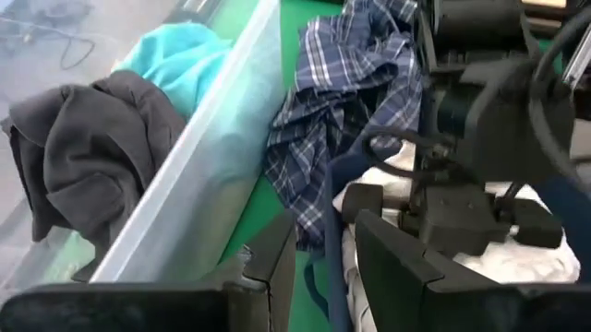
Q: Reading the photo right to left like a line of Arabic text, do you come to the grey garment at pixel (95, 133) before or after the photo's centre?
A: after
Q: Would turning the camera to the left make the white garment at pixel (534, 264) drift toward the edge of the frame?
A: yes
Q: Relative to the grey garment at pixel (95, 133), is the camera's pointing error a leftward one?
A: no
